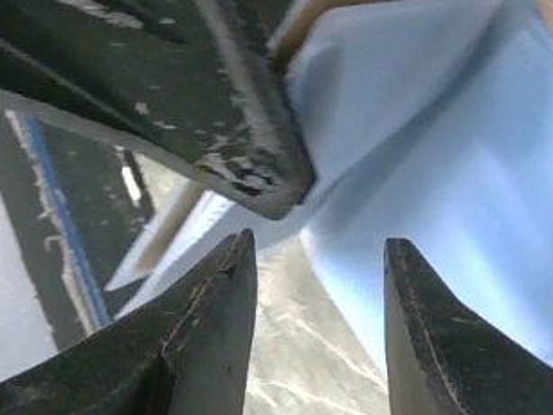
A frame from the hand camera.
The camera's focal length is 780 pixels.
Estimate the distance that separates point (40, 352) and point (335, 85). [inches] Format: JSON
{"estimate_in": 12.2}

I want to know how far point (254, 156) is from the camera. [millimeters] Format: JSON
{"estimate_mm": 131}

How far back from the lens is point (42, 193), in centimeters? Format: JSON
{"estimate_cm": 34.4}

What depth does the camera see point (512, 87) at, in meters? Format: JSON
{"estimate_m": 0.158}

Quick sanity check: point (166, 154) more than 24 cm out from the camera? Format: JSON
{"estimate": false}

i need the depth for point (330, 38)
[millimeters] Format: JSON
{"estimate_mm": 123}

